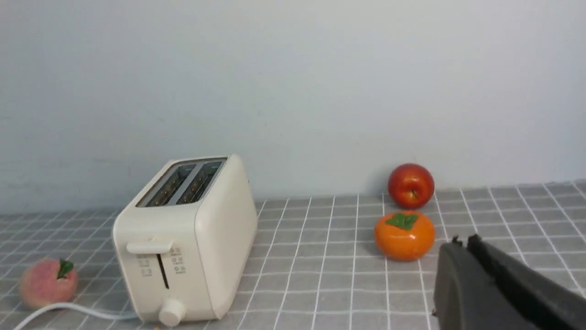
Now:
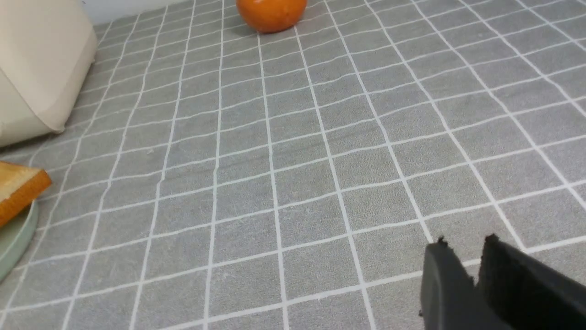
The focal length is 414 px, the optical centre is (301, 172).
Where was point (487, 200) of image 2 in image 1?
out of view
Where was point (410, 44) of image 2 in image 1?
hidden
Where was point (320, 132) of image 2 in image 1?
out of view
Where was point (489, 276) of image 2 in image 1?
on the gripper
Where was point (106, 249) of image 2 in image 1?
out of view
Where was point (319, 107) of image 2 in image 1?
out of view
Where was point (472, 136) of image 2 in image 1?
out of view
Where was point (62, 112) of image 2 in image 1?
[228, 304]
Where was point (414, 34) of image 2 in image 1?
hidden
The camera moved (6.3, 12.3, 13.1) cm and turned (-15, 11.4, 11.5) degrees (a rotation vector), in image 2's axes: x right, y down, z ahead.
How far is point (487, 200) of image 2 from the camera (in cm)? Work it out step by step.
Same point in image 1: out of view, so can't triangulate
Depth by eye: about 27.6 cm
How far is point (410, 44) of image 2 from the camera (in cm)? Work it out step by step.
Same point in image 1: hidden, so can't triangulate
Depth by eye: about 43.9 cm
